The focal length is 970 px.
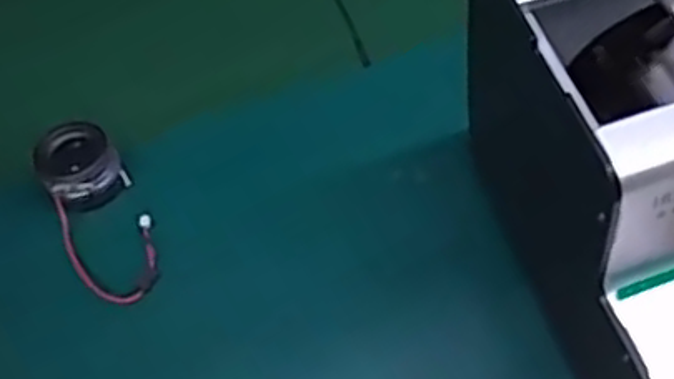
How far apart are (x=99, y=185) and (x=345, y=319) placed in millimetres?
139

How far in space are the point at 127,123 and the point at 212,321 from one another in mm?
146

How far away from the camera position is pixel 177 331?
0.45m

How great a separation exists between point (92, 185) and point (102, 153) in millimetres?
17

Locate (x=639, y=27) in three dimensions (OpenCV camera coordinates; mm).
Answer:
(121, -65, 385)

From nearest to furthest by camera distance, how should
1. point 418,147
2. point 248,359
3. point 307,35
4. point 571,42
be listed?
point 571,42 < point 248,359 < point 418,147 < point 307,35

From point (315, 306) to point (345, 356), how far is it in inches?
1.08

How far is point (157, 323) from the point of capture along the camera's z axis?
1.497ft

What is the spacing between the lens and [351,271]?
46.3 cm

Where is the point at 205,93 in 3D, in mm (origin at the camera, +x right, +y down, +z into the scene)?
(-73, -53, 551)

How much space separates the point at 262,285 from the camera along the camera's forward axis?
0.46 m

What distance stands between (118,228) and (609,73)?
243 mm

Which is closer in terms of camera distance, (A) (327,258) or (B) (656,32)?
(B) (656,32)

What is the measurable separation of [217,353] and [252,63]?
0.19 metres

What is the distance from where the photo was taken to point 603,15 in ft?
1.19

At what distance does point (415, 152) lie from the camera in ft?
1.60

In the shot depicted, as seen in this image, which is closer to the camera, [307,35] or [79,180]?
[79,180]

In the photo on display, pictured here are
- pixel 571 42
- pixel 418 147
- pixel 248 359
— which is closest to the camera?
pixel 571 42

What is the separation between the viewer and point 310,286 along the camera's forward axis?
1.506ft

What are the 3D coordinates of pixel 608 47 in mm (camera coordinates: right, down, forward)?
(107, -56, 380)

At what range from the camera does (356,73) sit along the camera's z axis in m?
0.54

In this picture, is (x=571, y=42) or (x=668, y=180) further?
(x=571, y=42)

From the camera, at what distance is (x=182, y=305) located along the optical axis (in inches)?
18.06
